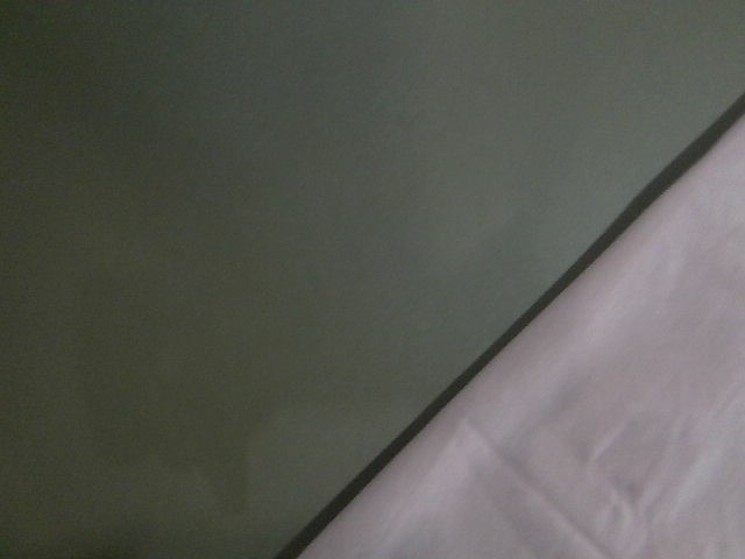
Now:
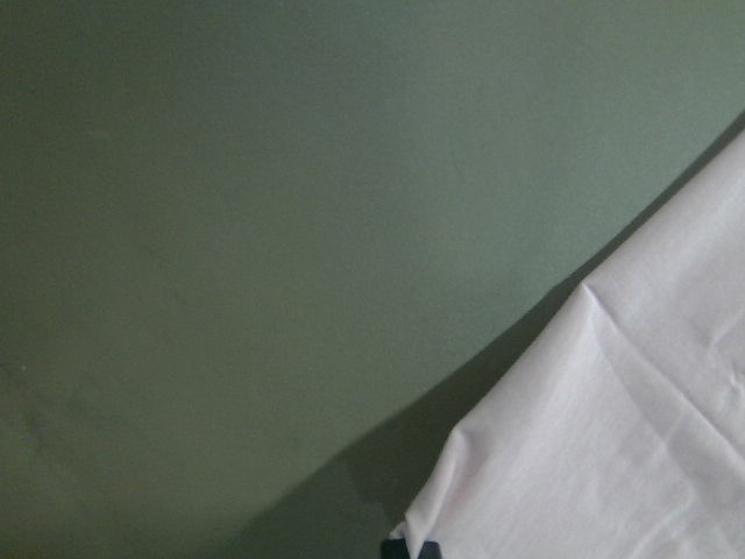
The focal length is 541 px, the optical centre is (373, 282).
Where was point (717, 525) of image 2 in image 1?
out of view
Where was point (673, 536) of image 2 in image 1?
out of view
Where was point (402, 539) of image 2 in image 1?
out of view
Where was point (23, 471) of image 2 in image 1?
out of view
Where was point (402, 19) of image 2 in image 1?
[327, 55]
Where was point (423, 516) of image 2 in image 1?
out of view
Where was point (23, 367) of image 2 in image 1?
out of view
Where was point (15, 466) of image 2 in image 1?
out of view
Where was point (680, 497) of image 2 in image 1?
out of view
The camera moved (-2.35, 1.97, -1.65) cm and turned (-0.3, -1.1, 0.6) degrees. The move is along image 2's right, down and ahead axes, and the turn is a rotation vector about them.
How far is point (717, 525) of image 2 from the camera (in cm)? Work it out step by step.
Same point in image 1: out of view, so can't triangulate
Estimated depth ≈ 19.5 cm
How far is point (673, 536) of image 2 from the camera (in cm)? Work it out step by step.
Same point in image 1: out of view, so can't triangulate
Estimated depth ≈ 19.3 cm
